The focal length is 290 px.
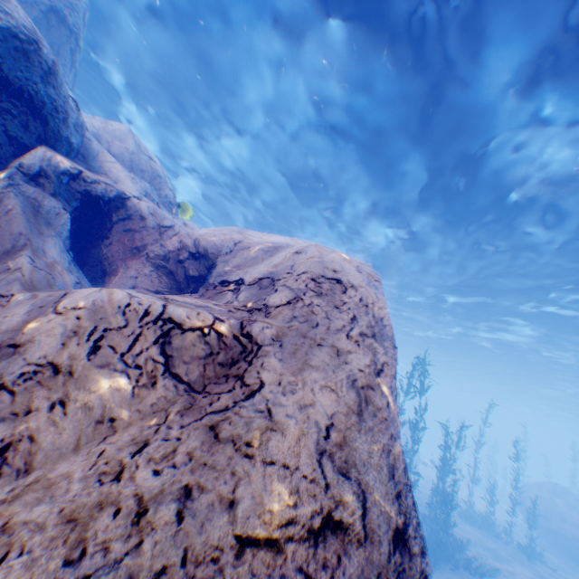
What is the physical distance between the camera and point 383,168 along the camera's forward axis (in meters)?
11.6

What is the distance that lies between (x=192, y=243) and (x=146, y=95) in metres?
11.5

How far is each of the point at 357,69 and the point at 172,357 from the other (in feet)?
32.0

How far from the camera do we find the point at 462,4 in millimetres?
6453

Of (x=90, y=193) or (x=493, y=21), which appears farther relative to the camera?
(x=493, y=21)

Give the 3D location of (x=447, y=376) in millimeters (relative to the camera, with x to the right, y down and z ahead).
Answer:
(24761, 13693, 45406)

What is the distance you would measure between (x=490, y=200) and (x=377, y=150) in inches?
188

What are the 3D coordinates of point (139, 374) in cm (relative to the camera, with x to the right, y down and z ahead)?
(-116, 66, 225)

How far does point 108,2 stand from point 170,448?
44.9 feet

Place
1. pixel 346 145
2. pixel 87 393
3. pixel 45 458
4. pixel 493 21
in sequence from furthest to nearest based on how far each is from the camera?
pixel 346 145 → pixel 493 21 → pixel 87 393 → pixel 45 458

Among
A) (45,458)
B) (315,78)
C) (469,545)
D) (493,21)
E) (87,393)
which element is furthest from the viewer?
(469,545)

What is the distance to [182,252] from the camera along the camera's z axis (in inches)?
205

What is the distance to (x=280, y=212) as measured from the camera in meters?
17.5

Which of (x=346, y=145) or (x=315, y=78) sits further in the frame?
(x=346, y=145)

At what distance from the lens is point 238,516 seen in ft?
5.14

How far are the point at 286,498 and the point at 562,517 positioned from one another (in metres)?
27.4

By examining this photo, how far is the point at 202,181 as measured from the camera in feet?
57.5

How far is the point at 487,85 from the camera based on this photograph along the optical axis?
7.70m

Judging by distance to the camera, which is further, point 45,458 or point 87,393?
point 87,393

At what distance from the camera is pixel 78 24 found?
7.59 metres

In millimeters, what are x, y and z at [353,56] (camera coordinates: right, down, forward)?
(1809, -6607, 8211)

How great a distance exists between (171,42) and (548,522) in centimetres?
3241

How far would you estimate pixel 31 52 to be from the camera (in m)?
3.86
